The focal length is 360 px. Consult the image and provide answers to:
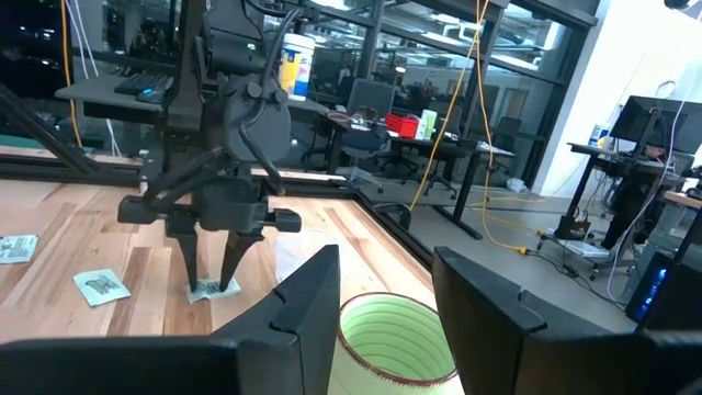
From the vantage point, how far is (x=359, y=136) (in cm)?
268.5

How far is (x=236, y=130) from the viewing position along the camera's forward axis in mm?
284

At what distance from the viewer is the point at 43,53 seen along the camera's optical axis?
9.911ft

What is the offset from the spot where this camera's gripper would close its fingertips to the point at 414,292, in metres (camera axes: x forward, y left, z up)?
(0.372, -0.064, -0.109)

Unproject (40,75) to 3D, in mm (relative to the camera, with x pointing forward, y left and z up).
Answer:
(3062, 2772, 1070)

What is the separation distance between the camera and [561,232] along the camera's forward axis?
339.4cm

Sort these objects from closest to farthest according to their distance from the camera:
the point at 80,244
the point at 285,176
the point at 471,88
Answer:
the point at 80,244 → the point at 285,176 → the point at 471,88

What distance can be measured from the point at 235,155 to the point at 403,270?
333 millimetres

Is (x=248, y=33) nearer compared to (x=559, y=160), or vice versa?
(x=248, y=33)

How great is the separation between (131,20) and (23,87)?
3.590 feet

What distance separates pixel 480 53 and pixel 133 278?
4295 mm

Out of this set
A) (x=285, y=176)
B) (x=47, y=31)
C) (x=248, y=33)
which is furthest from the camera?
(x=47, y=31)

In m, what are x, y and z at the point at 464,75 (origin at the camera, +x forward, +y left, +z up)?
(3.794, -1.133, 1.317)

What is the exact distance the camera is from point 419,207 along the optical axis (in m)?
3.756

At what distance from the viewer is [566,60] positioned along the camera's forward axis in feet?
15.175

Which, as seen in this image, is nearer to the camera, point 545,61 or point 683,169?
point 683,169

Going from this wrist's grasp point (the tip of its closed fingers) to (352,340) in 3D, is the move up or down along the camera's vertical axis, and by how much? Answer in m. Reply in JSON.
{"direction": "down", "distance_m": 0.082}

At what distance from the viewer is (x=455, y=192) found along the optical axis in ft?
13.234

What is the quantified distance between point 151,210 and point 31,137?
48.7 centimetres

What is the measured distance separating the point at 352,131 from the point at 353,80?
41.39 inches

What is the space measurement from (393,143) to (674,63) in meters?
4.108

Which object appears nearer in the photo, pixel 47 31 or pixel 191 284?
pixel 191 284

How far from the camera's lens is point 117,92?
42.21 inches

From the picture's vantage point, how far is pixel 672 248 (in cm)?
253.5

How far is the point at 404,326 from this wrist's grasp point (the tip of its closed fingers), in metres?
0.180

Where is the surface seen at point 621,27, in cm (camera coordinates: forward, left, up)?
(430.5, -321.1, 208.3)

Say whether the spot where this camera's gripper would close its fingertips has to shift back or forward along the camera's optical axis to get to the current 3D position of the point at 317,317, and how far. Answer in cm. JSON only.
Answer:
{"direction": "back", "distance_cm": 3.7}
